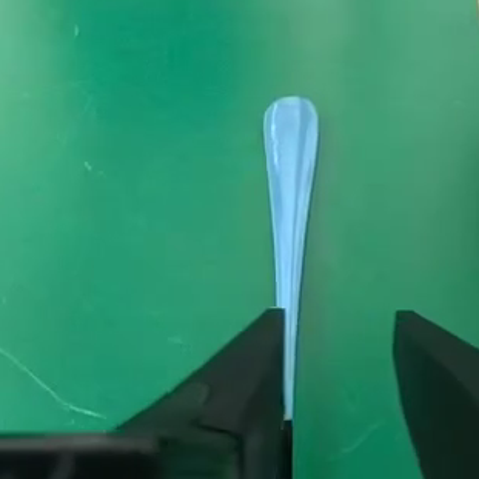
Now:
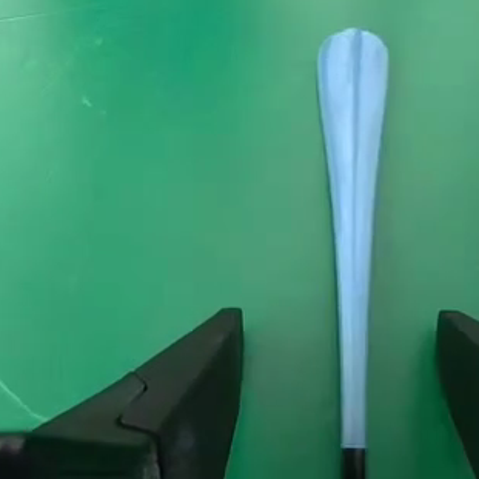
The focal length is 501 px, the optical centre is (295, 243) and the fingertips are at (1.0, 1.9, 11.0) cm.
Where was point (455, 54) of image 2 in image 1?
[379, 103]
